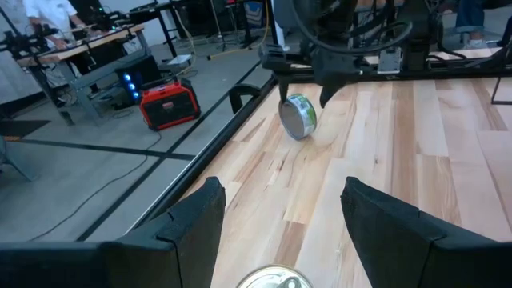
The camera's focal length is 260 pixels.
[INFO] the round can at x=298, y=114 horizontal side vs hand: right
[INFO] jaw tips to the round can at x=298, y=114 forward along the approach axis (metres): 0.37
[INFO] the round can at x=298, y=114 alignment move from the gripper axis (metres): right 0.06; down 0.05
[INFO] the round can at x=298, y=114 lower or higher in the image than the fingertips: higher
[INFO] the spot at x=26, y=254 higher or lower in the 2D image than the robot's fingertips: lower
